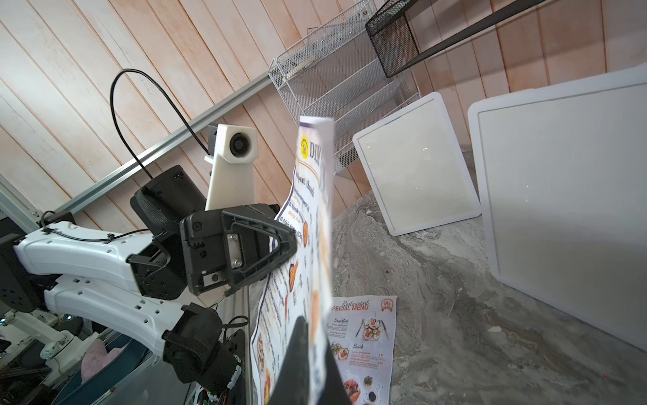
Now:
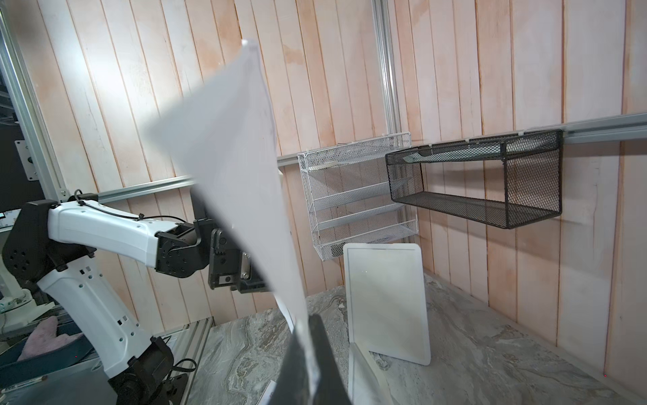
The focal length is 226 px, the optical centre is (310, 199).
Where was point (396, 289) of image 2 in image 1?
[425, 154]
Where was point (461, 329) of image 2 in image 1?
hidden
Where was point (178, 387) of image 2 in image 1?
[238, 342]
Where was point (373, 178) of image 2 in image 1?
[358, 68]
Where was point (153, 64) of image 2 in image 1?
[57, 26]
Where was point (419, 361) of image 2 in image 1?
[470, 215]
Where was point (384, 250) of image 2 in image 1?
[399, 119]
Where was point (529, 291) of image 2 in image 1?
hidden
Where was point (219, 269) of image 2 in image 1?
moved
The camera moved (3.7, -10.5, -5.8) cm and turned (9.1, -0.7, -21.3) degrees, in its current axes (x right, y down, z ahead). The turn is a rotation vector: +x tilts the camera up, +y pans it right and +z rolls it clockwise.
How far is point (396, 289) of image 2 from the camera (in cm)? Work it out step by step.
In image 1: (425, 154)
Lens distortion: small, but non-square pixels can throw off triangulation
Estimated depth ≈ 47.4 cm
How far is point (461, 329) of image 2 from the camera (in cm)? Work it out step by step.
In image 1: hidden, so can't triangulate
Estimated depth ≈ 50.5 cm
